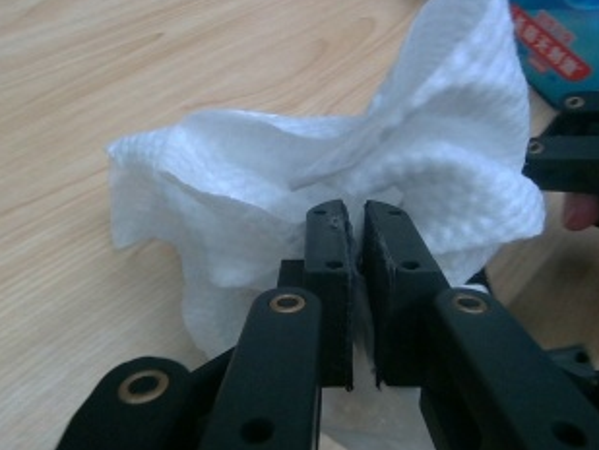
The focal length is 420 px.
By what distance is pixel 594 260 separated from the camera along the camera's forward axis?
18.9 centimetres

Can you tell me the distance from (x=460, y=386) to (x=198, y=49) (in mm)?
232

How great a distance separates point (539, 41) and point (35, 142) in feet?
0.871

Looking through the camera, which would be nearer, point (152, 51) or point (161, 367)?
point (161, 367)

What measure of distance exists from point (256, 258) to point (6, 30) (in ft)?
0.711

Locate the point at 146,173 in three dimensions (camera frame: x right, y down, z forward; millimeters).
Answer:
(-47, -16, 132)

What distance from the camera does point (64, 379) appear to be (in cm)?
14.5

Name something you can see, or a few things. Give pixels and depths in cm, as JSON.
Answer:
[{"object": "crumpled white wipe", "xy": [340, 156], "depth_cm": 11.2}]

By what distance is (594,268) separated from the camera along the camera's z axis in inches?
7.36

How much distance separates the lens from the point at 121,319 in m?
0.157

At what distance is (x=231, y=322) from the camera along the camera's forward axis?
135 mm

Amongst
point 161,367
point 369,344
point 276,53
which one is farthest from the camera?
point 276,53

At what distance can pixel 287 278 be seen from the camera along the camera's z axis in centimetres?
9.2

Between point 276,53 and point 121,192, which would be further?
point 276,53

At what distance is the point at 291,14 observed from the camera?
0.265 metres

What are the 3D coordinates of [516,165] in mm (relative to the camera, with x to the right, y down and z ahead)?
(54, -15, 103)

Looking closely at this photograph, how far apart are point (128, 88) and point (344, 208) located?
0.163 meters

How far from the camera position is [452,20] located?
102mm
